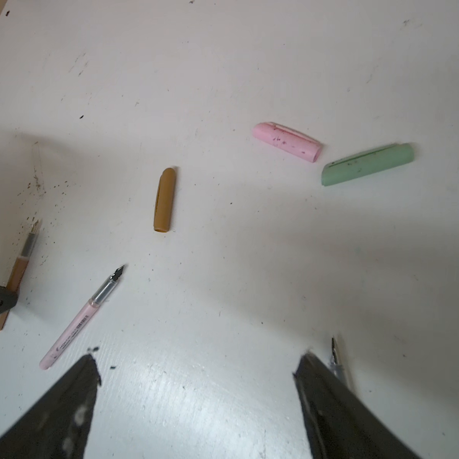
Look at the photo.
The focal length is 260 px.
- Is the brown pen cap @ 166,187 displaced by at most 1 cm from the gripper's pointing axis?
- no
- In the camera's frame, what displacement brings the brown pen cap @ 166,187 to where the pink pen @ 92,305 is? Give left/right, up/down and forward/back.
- left: 7.0 cm, down: 10.5 cm and back: 0.2 cm
